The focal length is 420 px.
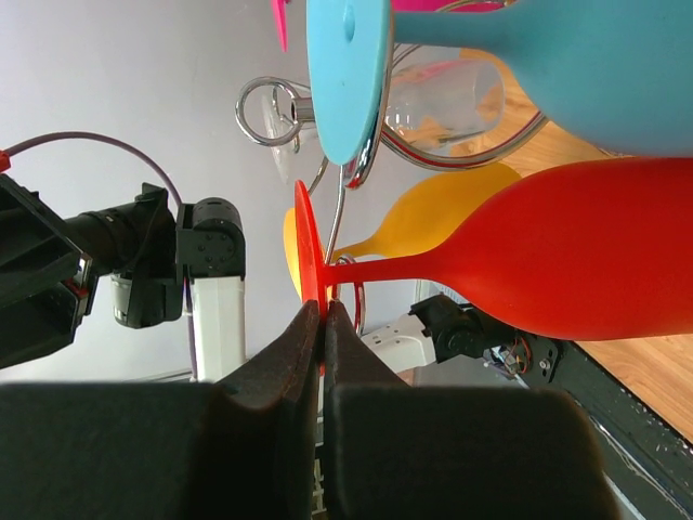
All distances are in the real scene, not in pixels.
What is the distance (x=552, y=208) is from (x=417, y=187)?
0.172m

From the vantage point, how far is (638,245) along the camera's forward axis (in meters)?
0.126

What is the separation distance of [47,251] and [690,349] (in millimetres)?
546

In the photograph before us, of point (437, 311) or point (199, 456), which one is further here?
point (437, 311)

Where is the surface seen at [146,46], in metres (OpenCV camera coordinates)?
(-0.278, -0.298, 0.589)

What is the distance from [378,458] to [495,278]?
118 mm

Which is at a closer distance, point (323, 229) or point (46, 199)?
point (46, 199)

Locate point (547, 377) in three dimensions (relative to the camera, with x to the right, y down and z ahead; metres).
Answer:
(0.274, 0.162, 0.561)

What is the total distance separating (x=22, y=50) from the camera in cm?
55.0

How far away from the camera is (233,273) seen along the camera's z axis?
0.431 meters

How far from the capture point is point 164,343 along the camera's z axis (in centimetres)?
83.5

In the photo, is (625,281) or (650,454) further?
(650,454)

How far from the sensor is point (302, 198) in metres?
0.157

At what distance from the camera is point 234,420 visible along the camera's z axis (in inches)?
1.61

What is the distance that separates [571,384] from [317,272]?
0.515 metres

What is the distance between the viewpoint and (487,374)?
0.722 m

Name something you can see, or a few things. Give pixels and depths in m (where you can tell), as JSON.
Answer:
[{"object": "rack wire", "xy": [339, 211]}, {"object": "red bowl", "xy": [585, 249], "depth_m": 0.129}]

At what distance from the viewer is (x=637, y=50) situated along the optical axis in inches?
4.65
